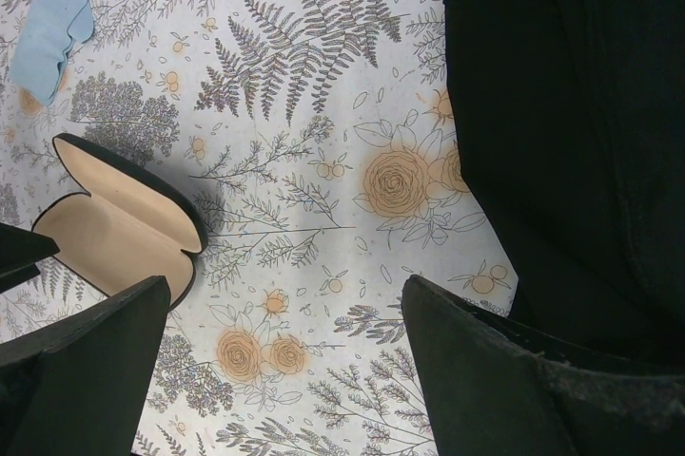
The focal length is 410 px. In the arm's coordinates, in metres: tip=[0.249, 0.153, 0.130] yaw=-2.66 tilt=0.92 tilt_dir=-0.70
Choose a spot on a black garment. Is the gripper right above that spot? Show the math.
Black garment: pixel (565, 66)
Where the gripper would land: (374, 252)
Gap right in the picture ≈ 0.098 m
Gap up in the picture ≈ 0.098 m
Picture right, in the arm's axes = (cos(yaw), sin(yaw)) = (cos(-2.66), sin(-2.66)) = (-0.886, -0.463)
Picture up, in the arm's axes = (-sin(yaw), cos(yaw)) = (0.463, -0.886)
Move = gap right * picture right + gap up * picture up = 0.098 * (-0.886, -0.463) + 0.098 * (0.463, -0.886) = (-0.041, -0.132) m
Target = tip + move = (0.249, 0.153) + (-0.041, -0.132) = (0.208, 0.021) m
Distance to move = sqrt((-0.041)^2 + (-0.132)^2) = 0.138 m
Lined up (within 0.02 m)? 0.138 >= 0.02, so no
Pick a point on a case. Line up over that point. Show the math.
Case: pixel (126, 230)
Where the gripper would land: (374, 252)
Gap right in the picture ≈ -0.213 m
Gap up in the picture ≈ 0.012 m
Picture right, in the arm's axes = (cos(yaw), sin(yaw)) = (cos(-2.66), sin(-2.66)) = (-0.886, -0.463)
Picture up, in the arm's axes = (-sin(yaw), cos(yaw)) = (0.463, -0.886)
Move = gap right * picture right + gap up * picture up = -0.213 * (-0.886, -0.463) + 0.012 * (0.463, -0.886) = (0.194, 0.088) m
Target = tip + move = (0.249, 0.153) + (0.194, 0.088) = (0.443, 0.241) m
Distance to move = sqrt(0.194^2 + 0.088^2) = 0.213 m
Lined up before moving (within 0.02 m)? 0.213 >= 0.02, so no
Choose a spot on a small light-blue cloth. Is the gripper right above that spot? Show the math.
Small light-blue cloth: pixel (58, 26)
Where the gripper would land: (374, 252)
Gap right in the picture ≈ -0.292 m
Gap up in the picture ≈ 0.199 m
Picture right, in the arm's axes = (cos(yaw), sin(yaw)) = (cos(-2.66), sin(-2.66)) = (-0.886, -0.463)
Picture up, in the arm's axes = (-sin(yaw), cos(yaw)) = (0.463, -0.886)
Move = gap right * picture right + gap up * picture up = -0.292 * (-0.886, -0.463) + 0.199 * (0.463, -0.886) = (0.351, -0.041) m
Target = tip + move = (0.249, 0.153) + (0.351, -0.041) = (0.600, 0.112) m
Distance to move = sqrt(0.351^2 + (-0.041)^2) = 0.353 m
Lined up (within 0.02 m)? 0.353 >= 0.02, so no
